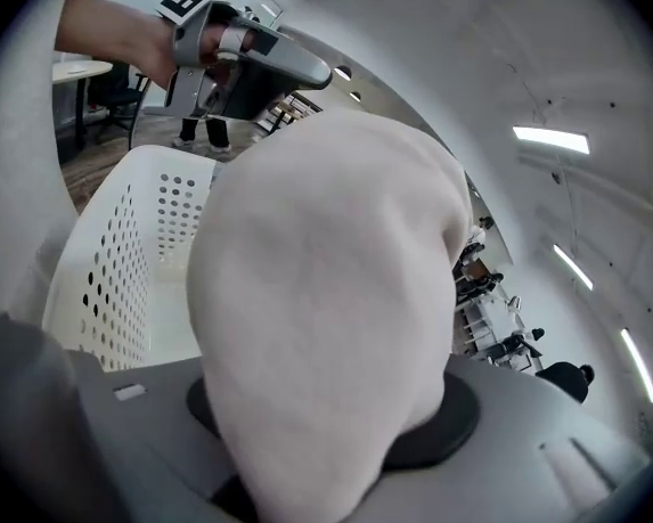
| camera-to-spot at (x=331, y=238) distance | 109 millimetres |
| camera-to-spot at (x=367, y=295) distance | 109 millimetres |
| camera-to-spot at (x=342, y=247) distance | 109 millimetres |
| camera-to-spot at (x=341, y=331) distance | 111 millimetres |
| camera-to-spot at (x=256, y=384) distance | 115 millimetres |
